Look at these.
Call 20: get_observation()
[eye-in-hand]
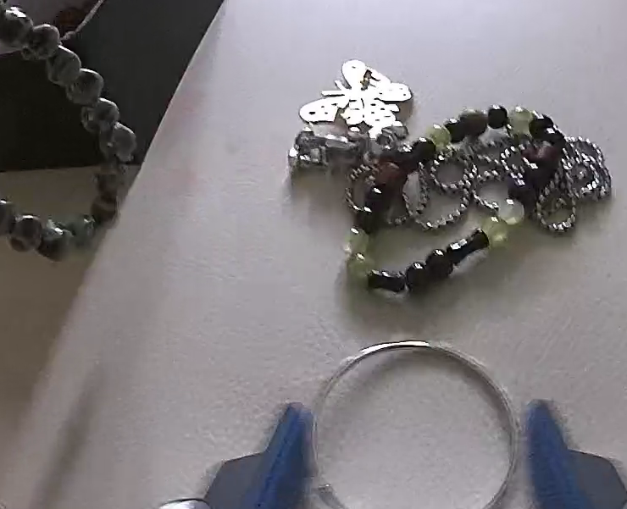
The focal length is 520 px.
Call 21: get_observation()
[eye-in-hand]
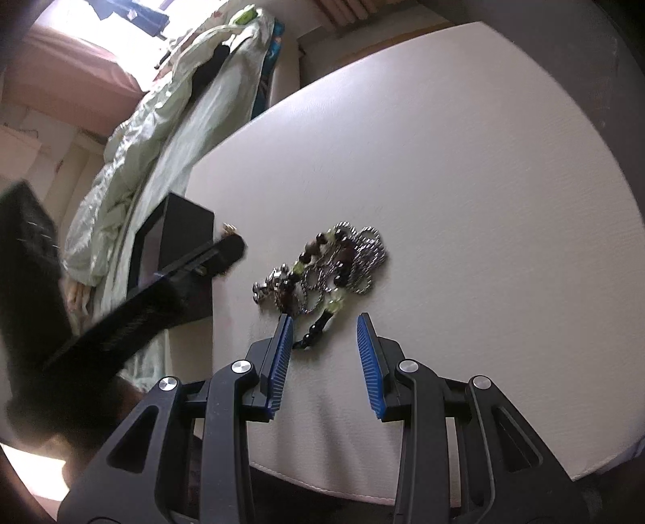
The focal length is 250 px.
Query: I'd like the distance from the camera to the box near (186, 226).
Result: 22.4 cm.
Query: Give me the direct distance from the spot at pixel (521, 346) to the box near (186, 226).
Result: 28.2 cm.
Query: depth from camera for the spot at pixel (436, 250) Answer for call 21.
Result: 12.2 cm.
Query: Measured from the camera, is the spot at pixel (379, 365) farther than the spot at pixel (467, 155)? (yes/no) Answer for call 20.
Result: No.
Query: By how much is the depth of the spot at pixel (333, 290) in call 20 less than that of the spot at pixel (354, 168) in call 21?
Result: 2.4 cm.
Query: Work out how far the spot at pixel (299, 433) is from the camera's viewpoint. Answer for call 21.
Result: 13.2 cm.
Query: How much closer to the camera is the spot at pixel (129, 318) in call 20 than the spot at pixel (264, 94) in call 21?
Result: 49.1 cm.
